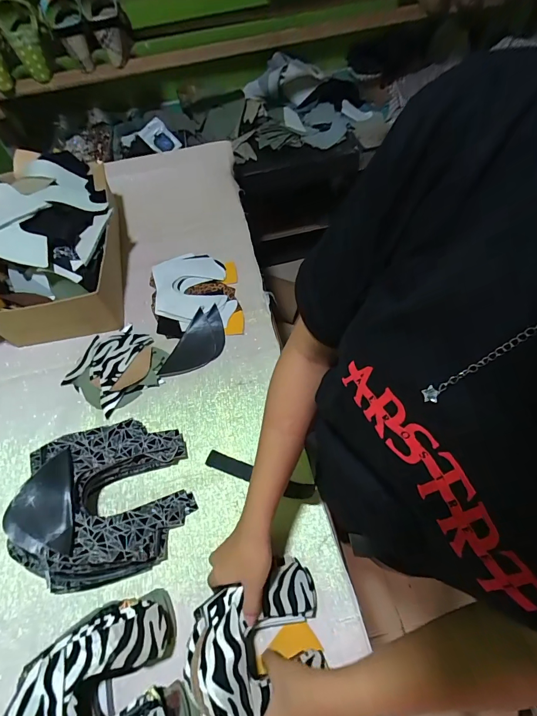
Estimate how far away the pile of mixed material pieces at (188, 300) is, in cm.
68.8
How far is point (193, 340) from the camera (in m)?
0.640
